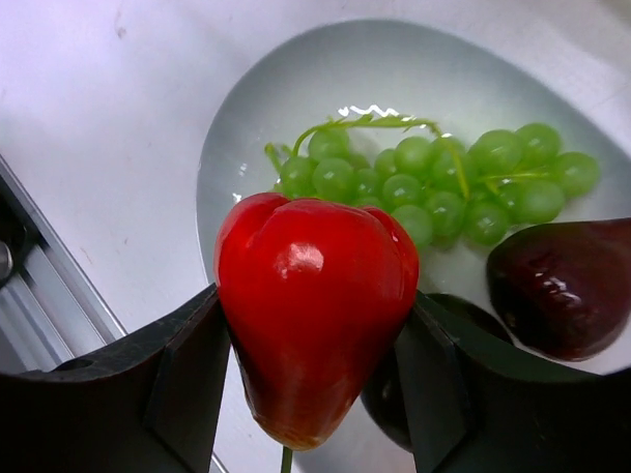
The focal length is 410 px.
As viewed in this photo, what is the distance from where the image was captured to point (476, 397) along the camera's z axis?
7.5cm

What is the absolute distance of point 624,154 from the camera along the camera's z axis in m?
0.16

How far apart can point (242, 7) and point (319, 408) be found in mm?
229

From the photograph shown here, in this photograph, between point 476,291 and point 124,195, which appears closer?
point 476,291

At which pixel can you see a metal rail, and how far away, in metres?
(26, 297), 0.299 metres

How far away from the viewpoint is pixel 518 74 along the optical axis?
168 mm

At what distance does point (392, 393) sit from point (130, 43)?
268mm

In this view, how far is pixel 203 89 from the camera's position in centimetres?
24.9

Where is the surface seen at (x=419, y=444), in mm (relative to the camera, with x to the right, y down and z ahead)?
(30, 60, 117)

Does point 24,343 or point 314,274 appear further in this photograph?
point 24,343

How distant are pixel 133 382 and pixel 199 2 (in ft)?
0.83

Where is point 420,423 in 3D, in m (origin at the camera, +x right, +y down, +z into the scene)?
(0.030, 0.053, 0.116)

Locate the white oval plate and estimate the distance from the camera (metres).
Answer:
(296, 89), 0.205 metres

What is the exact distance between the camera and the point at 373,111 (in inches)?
7.77

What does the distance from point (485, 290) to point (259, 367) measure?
0.12 metres

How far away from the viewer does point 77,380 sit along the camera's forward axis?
5.8 centimetres

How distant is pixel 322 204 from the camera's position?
0.11m

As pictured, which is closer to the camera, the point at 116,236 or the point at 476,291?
the point at 476,291

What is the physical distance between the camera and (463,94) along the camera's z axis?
18.1 centimetres
